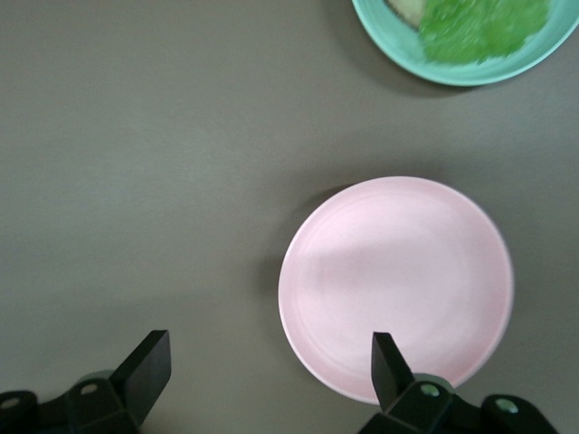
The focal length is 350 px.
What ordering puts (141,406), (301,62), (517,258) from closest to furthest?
(141,406), (301,62), (517,258)

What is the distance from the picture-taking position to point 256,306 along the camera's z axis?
0.327m

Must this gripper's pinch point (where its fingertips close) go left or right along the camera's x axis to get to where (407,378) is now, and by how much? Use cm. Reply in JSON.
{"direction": "right", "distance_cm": 4.8}

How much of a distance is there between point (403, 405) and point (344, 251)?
221 mm

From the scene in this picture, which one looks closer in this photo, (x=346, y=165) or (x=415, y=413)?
(x=415, y=413)

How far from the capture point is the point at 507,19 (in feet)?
0.918

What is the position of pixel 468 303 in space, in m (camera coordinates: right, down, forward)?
(0.161, 0.075, 0.319)

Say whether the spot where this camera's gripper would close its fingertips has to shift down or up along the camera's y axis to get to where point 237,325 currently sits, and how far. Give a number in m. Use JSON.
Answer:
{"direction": "down", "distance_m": 0.037}

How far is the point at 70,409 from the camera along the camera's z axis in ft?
0.319

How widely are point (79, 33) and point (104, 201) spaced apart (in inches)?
5.63

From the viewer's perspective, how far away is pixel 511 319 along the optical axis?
33.0 centimetres

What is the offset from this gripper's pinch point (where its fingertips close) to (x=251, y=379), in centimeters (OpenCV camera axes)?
(-2.9, 9.0, 17.2)

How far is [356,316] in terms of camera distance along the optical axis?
1.064 ft

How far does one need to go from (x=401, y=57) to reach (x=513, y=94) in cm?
10.9

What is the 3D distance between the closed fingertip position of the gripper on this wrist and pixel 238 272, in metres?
0.164

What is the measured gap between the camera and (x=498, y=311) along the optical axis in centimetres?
30.6

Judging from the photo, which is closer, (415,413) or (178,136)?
(415,413)

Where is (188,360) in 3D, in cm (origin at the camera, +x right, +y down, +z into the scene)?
(-9.9, 13.3, 33.3)

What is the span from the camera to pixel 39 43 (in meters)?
0.296

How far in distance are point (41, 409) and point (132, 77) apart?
0.900 ft

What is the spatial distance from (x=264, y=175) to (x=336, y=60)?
0.383 ft

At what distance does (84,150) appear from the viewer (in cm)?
30.8

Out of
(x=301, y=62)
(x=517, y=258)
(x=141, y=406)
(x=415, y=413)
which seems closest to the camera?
(x=415, y=413)

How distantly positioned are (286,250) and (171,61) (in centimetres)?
19.3

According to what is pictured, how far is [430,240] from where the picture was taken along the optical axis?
0.316 m

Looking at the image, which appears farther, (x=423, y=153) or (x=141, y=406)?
(x=423, y=153)

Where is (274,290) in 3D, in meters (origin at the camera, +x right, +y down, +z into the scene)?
(-0.016, 0.065, 0.326)
